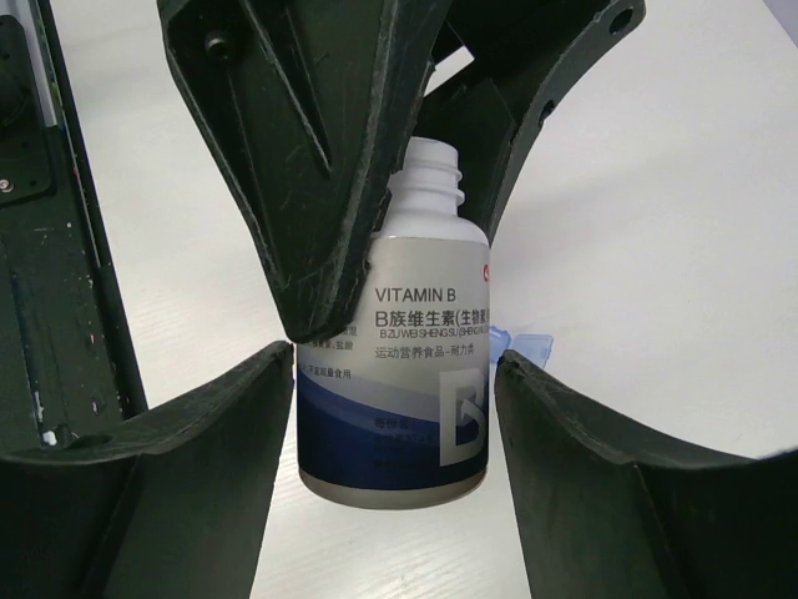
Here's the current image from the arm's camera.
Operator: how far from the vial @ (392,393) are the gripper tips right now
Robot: 4.3 cm
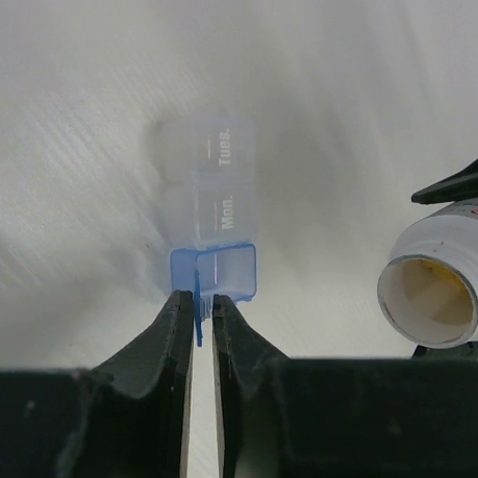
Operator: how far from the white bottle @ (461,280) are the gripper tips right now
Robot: 8.7 cm
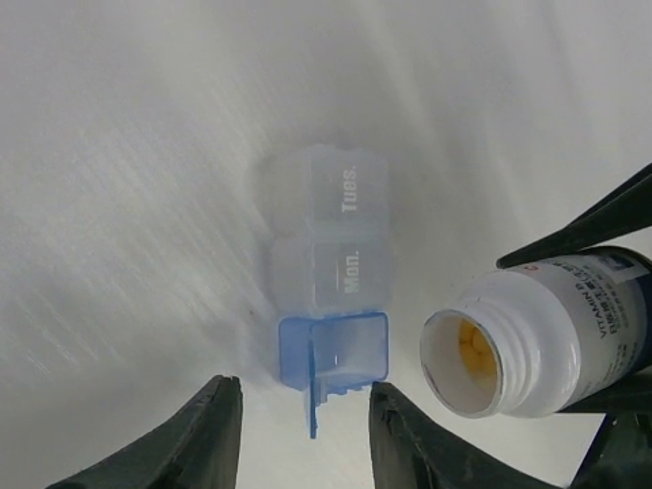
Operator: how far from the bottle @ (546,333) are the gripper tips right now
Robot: 7.4 cm
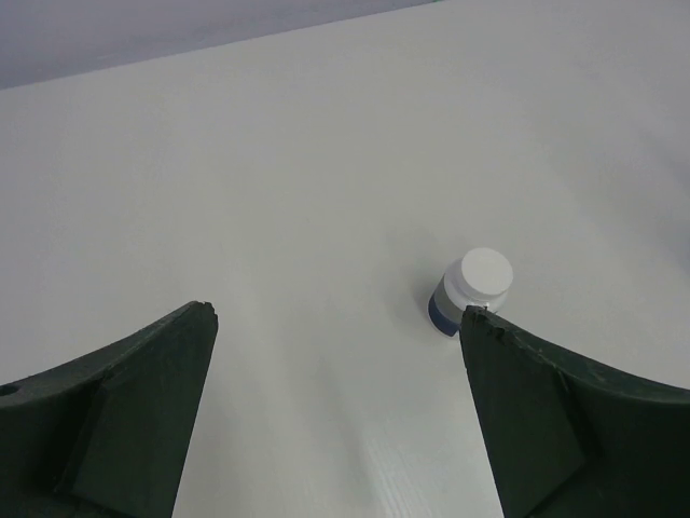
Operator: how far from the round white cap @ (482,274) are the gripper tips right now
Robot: 18.5 cm
